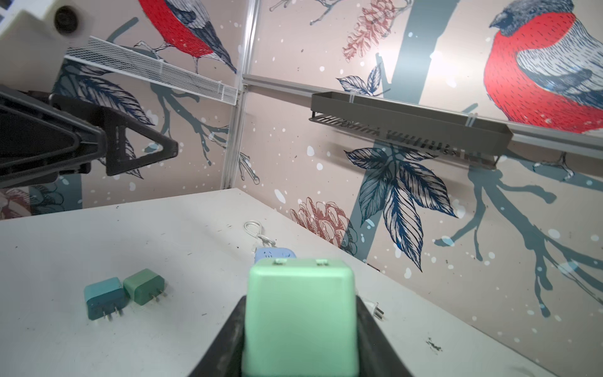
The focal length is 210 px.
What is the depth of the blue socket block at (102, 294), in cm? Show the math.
Real span ≈ 4.8 cm
Edge pixels: (98, 282), (109, 313)
Span in the image = √((109 − 98)² + (313 − 282)²) = 33 px
Distance from the camera = focal length × real span / span in the image = 210 × 4.8 / 33 = 30.5 cm
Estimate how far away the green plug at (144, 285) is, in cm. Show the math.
Real span ≈ 4.9 cm
Edge pixels: (138, 272), (152, 299)
Span in the image = √((152 − 138)² + (299 − 272)²) = 30 px
Distance from the camera = focal length × real span / span in the image = 210 × 4.9 / 30 = 34.3 cm
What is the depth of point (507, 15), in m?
0.451
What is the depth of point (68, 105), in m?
0.180
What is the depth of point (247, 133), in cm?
87.9
